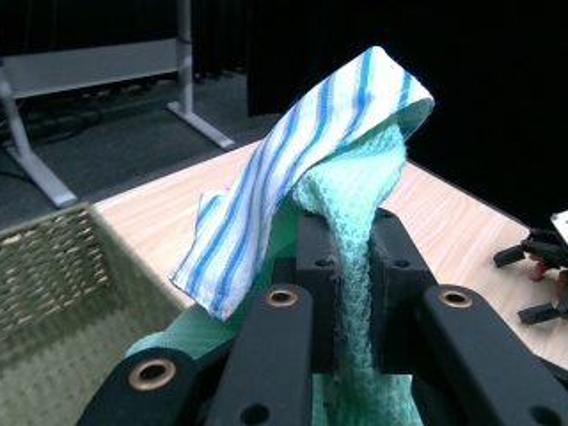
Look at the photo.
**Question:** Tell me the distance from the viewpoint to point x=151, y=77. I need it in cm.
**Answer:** Estimated at 224.2 cm.

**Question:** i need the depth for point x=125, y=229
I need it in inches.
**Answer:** It's roughly 19.4 in from the lens.

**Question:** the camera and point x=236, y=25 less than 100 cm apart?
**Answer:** no

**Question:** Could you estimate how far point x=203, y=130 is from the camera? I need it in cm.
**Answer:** 195.0 cm from the camera.

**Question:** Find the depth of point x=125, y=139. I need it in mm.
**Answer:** About 1845 mm.

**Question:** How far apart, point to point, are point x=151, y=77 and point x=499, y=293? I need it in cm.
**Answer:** Roughly 221.5 cm in a straight line.

